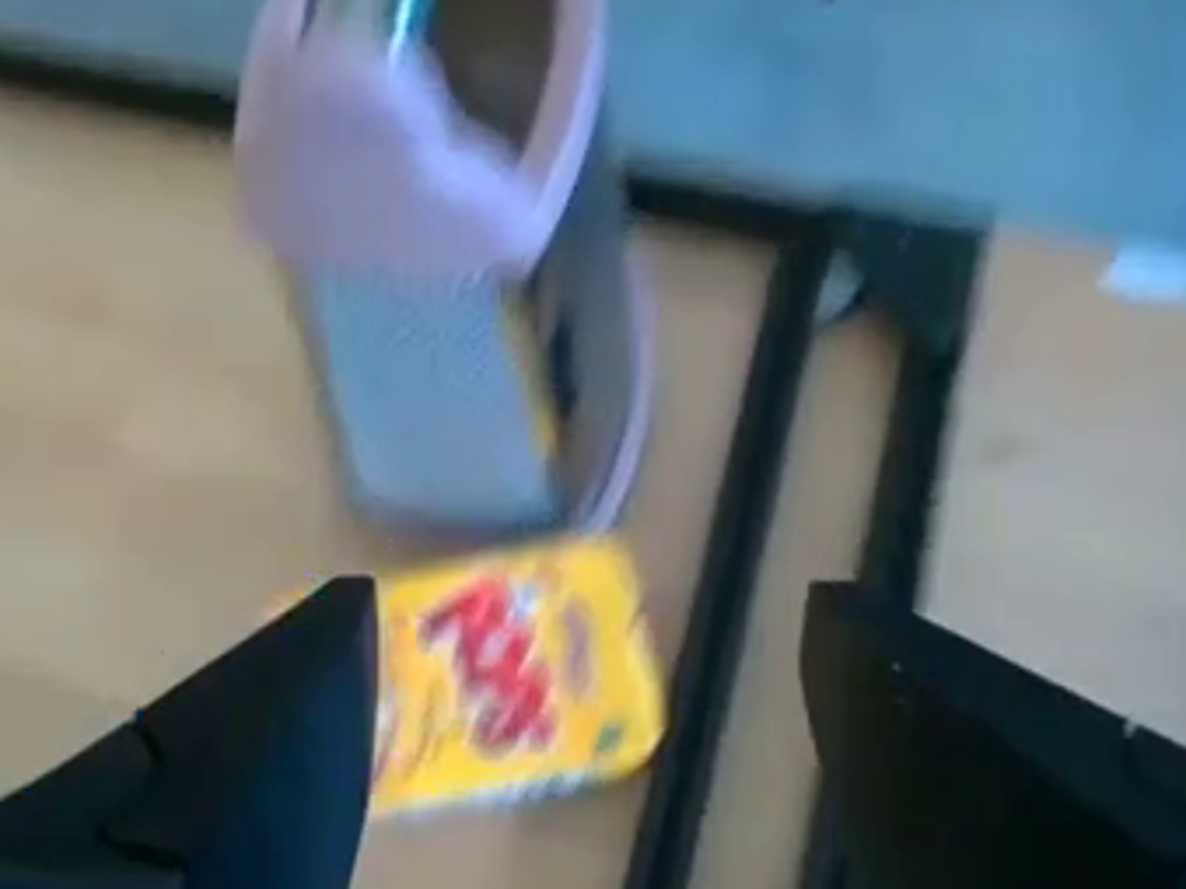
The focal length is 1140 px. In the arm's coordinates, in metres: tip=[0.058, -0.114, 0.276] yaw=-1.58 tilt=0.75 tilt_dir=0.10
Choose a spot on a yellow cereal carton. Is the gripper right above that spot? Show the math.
Yellow cereal carton: pixel (519, 712)
Where the gripper would land: (610, 825)
Gap right in the picture ~ -0.027 m
Gap up in the picture ~ 0.032 m
Picture right, in the arm's axes = (cos(yaw), sin(yaw)) = (cos(-1.58), sin(-1.58)) = (-0.009, -1.000)
Picture up, in the arm's axes = (-sin(yaw), cos(yaw)) = (1.000, -0.009)
Move = gap right * picture right + gap up * picture up = -0.027 * (-0.009, -1.000) + 0.032 * (1.000, -0.009) = (0.032, 0.027) m
Target = tip + move = (0.058, -0.114) + (0.032, 0.027) = (0.090, -0.087) m
Distance to move = sqrt(0.032**2 + 0.027**2) = 0.042 m
Lined up (within 0.02 m)? 0.042 >= 0.02, so no
